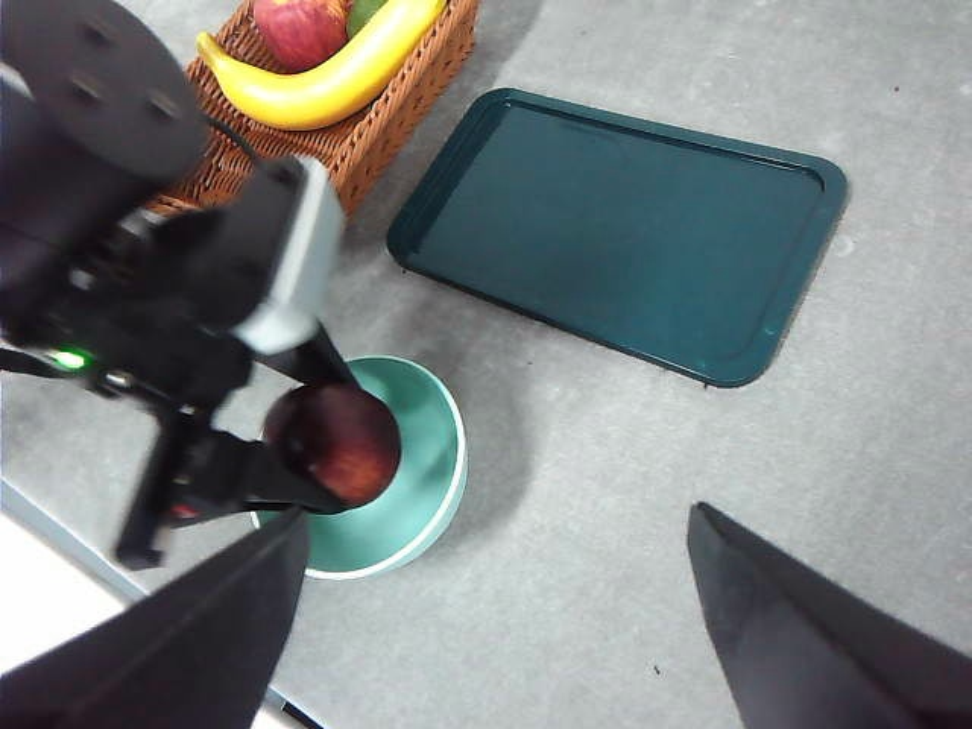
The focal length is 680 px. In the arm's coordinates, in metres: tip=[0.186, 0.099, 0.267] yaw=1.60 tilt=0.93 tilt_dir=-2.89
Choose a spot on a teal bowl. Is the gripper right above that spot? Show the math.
Teal bowl: at (375, 538)
Where the gripper would land: (642, 676)
Gap right in the image ≈ -0.128 m
Gap up in the image ≈ 0.065 m
Image right, in the arm's axes = (cos(yaw), sin(yaw)) = (cos(1.60), sin(1.60)) = (-0.029, 1.000)
Image up, in the arm's axes = (-sin(yaw), cos(yaw)) = (-1.000, -0.029)
Move = gap right × image right + gap up × image up = -0.128 × (-0.029, 1.000) + 0.065 × (-1.000, -0.029) = (-0.061, -0.130) m
Goal = tip + move = (0.186, 0.099) + (-0.061, -0.130) = (0.125, -0.031) m
Distance to move = √((-0.061)² + (-0.130)²) = 0.144 m
Lined up (within 0.02 m)? 0.144 ≥ 0.02, so no
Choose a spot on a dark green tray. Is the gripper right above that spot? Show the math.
Dark green tray: at (665, 243)
Where the gripper would land: (642, 676)
Gap right in the image ≈ 0.040 m
Gap up in the image ≈ 0.244 m
Image right, in the arm's axes = (cos(yaw), sin(yaw)) = (cos(1.60), sin(1.60)) = (-0.029, 1.000)
Image up, in the arm's axes = (-sin(yaw), cos(yaw)) = (-1.000, -0.029)
Move = gap right × image right + gap up × image up = 0.040 × (-0.029, 1.000) + 0.244 × (-1.000, -0.029) = (-0.245, 0.033) m
Goal = tip + move = (0.186, 0.099) + (-0.245, 0.033) = (-0.059, 0.132) m
Distance to move = √((-0.245)² + 0.033²) = 0.247 m
Lined up (within 0.02 m)? 0.247 ≥ 0.02, so no
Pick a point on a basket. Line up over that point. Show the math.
Basket: at (356, 148)
Where the gripper would land: (642, 676)
Gap right in the image ≈ -0.146 m
Gap up in the image ≈ 0.310 m
Image right, in the arm's axes = (cos(yaw), sin(yaw)) = (cos(1.60), sin(1.60)) = (-0.029, 1.000)
Image up, in the arm's axes = (-sin(yaw), cos(yaw)) = (-1.000, -0.029)
Move = gap right × image right + gap up × image up = -0.146 × (-0.029, 1.000) + 0.310 × (-1.000, -0.029) = (-0.306, -0.155) m
Goal = tip + move = (0.186, 0.099) + (-0.306, -0.155) = (-0.120, -0.056) m
Distance to move = √((-0.306)² + (-0.155)²) = 0.343 m
Lined up before moving (within 0.02 m)? 0.343 ≥ 0.02, so no
